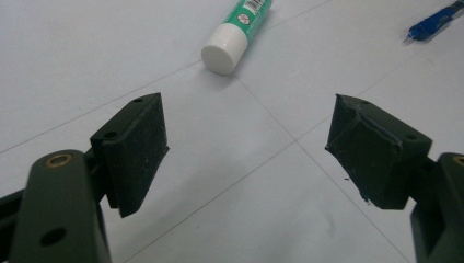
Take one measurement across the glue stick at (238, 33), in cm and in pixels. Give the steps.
Physical size ≈ 2.2 cm
Edge pixels: (222, 24), (249, 40)
Size in the image = √((249 − 222)² + (40 − 24)²) = 31 px
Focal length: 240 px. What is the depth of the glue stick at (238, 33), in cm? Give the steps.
Depth = focal length × physical size / size in the image = 240 × 2.2 / 31 = 17.0 cm
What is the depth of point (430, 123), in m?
0.16
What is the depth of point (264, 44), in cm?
19.3
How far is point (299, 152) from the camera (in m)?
0.15
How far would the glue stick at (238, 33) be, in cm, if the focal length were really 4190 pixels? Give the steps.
Depth = focal length × physical size / size in the image = 4190 × 2.2 / 31 = 297.4 cm
